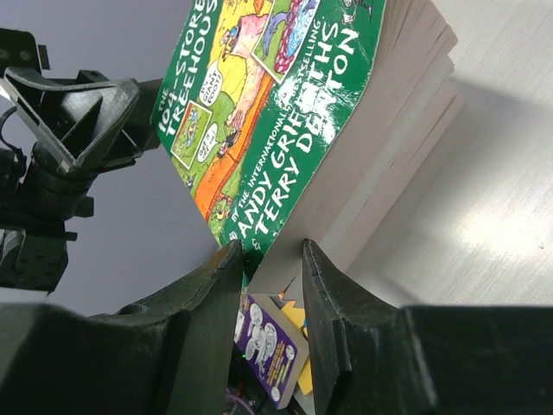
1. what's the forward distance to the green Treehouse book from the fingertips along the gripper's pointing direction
Looks like 0.052 m.
